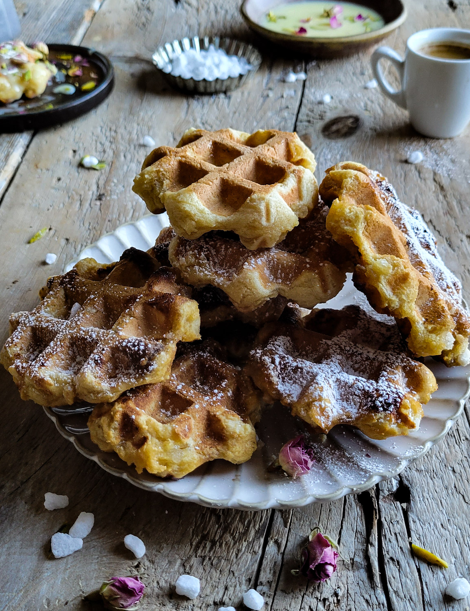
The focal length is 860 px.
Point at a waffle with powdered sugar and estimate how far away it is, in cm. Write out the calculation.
Position in the image: (343, 371)
Edge pixels: (255, 348), (429, 397)
Apparent size = sqrt((429 - 255)^2 + (397 - 348)^2) = 181 px
Actual size: about 8.4 cm
Depth = focal length * actual size / apparent size = 860 * 8.4 / 181 = 39.9 cm
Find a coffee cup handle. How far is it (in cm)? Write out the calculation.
Position in the image: (381, 78)
Edge pixels: (381, 46), (401, 107)
Apparent size = sqrt((401 - 381)^2 + (107 - 46)^2) = 64 px
Actual size: about 4.8 cm
Depth = focal length * actual size / apparent size = 860 * 4.8 / 64 = 64.5 cm
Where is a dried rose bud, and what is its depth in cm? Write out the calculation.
Position in the image: (318, 558)
Edge pixels: (317, 581), (320, 532)
Apparent size = sqrt((320 - 317)^2 + (581 - 532)^2) = 49 px
Actual size: about 2.2 cm
Depth = focal length * actual size / apparent size = 860 * 2.2 / 49 = 38.6 cm
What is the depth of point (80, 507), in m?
0.409
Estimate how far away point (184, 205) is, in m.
0.394
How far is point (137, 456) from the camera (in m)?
0.379
